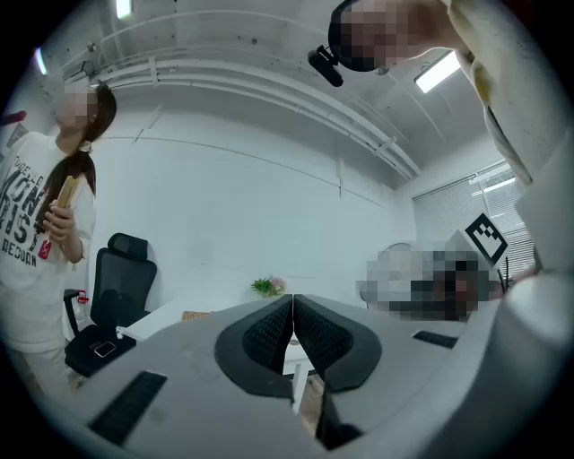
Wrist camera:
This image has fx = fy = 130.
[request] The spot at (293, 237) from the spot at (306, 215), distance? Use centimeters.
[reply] 25.8 cm.
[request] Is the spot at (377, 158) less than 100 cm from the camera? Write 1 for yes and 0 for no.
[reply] 0
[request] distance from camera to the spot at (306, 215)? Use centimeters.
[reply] 131.2 cm.
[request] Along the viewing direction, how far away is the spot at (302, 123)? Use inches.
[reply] 63.9 in.
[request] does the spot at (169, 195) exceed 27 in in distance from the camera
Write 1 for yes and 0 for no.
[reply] 1
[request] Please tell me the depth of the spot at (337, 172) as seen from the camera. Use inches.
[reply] 63.7 in.
